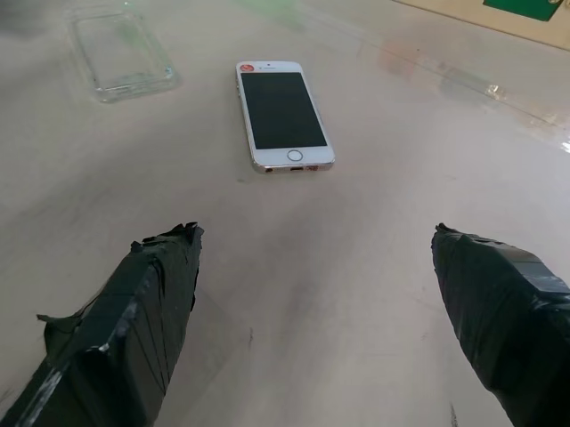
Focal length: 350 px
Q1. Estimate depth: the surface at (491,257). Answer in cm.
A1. 7.6 cm

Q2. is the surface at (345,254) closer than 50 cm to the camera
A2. yes

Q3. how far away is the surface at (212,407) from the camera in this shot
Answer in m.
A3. 0.144 m

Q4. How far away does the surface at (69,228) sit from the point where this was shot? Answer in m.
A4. 0.183 m

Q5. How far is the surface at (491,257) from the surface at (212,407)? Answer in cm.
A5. 12.4 cm

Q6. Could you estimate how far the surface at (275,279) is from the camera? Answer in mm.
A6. 183 mm

